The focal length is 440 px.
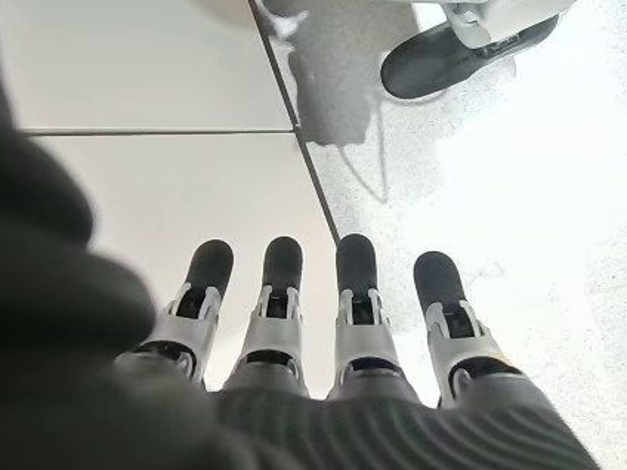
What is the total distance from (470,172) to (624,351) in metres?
0.282

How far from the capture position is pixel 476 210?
568 mm

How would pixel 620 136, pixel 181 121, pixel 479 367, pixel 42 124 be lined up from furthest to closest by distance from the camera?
1. pixel 620 136
2. pixel 181 121
3. pixel 42 124
4. pixel 479 367

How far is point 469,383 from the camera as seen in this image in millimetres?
82

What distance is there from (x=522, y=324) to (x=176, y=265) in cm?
48.6

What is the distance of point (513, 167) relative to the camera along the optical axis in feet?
1.791

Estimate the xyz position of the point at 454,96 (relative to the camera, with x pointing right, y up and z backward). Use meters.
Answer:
(0.167, 0.164, -0.550)

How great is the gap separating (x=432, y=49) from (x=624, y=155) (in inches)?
9.38

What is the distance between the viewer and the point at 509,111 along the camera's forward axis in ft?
1.757

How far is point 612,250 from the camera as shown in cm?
53.1

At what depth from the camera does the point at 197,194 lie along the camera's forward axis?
11.73 inches

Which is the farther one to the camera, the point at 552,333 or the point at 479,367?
the point at 552,333

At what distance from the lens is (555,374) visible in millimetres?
580

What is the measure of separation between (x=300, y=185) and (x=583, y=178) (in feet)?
1.049

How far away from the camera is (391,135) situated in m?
0.579

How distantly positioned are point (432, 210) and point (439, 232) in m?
0.031

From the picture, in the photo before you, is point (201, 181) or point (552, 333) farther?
point (552, 333)

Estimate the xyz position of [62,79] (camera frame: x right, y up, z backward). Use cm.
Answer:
(-12.5, 7.8, -21.9)

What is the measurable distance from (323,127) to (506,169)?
0.232m

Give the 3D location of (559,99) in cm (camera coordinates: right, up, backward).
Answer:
(27.0, 14.8, -51.7)

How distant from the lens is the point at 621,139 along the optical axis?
1.660 feet

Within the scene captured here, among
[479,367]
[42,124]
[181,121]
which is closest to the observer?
[479,367]

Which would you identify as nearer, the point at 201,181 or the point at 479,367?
the point at 479,367
